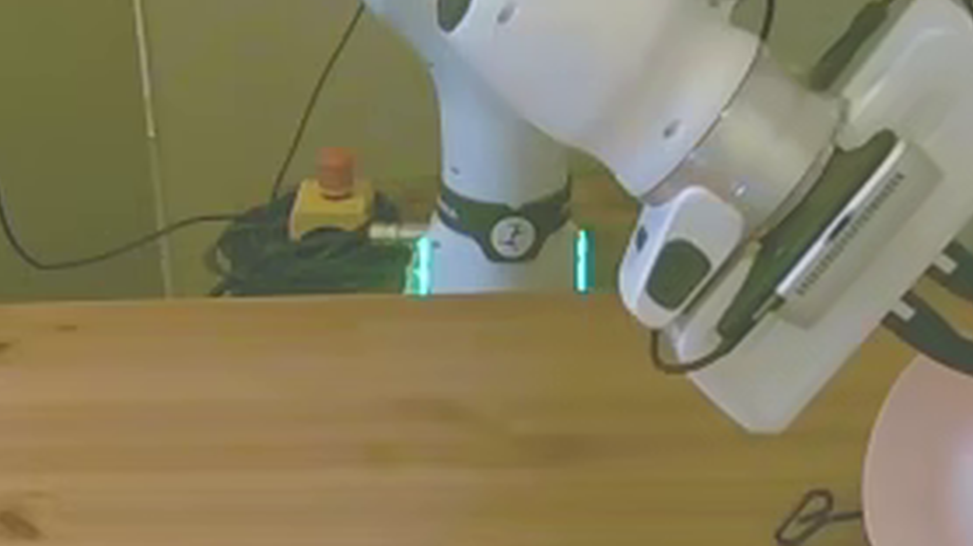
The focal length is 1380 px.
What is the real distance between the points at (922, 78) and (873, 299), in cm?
9.8
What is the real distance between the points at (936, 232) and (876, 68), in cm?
7.8
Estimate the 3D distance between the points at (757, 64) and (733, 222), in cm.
6.7
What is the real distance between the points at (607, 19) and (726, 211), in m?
0.098
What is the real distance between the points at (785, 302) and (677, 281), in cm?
5.5
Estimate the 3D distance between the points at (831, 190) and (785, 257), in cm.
3.8
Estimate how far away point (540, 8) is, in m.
0.579
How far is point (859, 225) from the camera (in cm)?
61.5
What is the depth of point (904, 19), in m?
0.599
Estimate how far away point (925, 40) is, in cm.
58.8
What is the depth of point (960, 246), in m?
0.620
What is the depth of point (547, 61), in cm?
58.6
